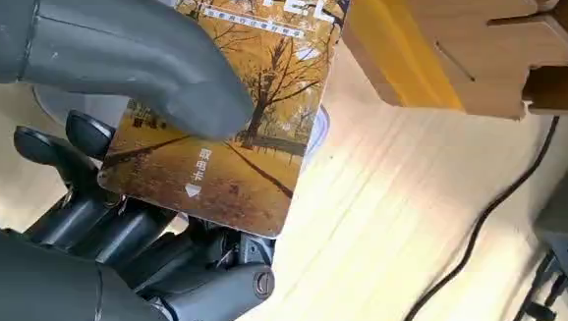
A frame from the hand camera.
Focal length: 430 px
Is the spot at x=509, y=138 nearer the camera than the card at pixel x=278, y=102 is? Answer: no
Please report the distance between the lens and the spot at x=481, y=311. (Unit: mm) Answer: roughly 437 mm
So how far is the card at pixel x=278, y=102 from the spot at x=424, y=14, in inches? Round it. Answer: roughly 5 in
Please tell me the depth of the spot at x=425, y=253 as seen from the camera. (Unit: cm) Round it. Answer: roughly 37 cm
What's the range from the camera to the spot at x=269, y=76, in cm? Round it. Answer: roughly 13 cm
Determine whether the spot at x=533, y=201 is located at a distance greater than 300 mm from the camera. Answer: yes
